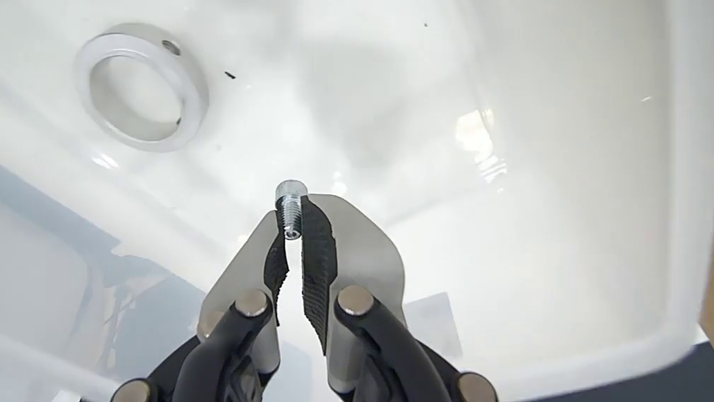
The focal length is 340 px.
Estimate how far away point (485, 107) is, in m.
0.146
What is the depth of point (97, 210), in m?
0.197
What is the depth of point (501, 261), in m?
0.217
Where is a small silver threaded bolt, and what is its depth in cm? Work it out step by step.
Pixel: (291, 208)
Opposite edges: (291, 180), (291, 241)
Size in pixels = 241 - 180 = 61 px
Real size ≈ 2.3 cm
Depth = focal length * real size / size in pixels = 340 * 2.3 / 61 = 12.8 cm
